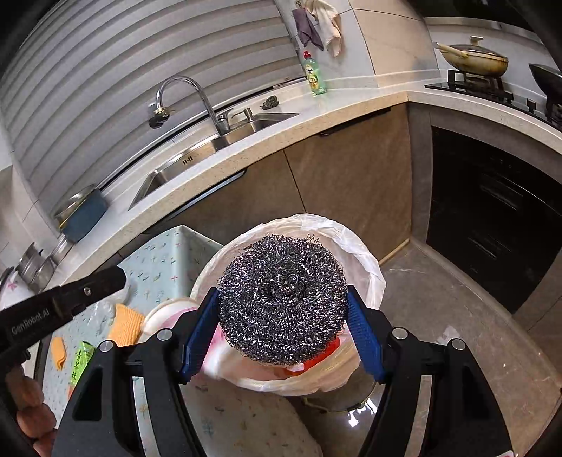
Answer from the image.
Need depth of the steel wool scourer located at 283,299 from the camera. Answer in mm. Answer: Estimated at 99 mm.
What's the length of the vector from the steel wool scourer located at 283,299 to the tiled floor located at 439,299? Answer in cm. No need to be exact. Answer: I'd say 100 cm.
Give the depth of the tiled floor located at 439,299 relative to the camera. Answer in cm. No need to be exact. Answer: That's 76 cm.
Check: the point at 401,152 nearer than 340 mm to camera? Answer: no
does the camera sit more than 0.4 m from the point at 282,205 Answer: yes
